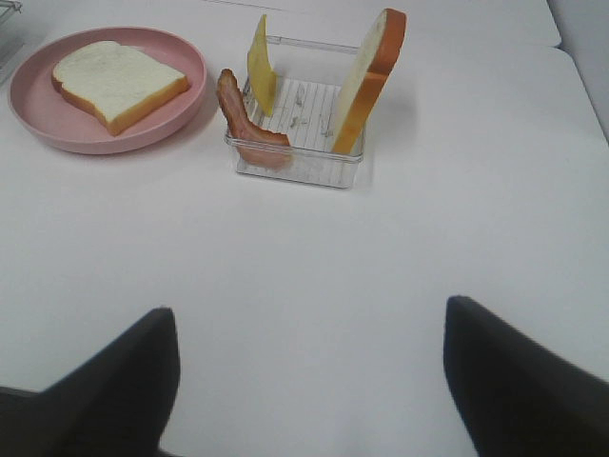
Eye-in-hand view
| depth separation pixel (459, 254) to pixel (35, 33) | 18.9 cm |
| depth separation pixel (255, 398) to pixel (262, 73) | 19.0 cm |
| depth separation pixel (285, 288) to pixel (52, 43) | 15.5 cm |
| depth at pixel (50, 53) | 55.1 cm |
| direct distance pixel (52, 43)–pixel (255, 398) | 46.5 cm |
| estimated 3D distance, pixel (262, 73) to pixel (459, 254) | 28.5 cm |
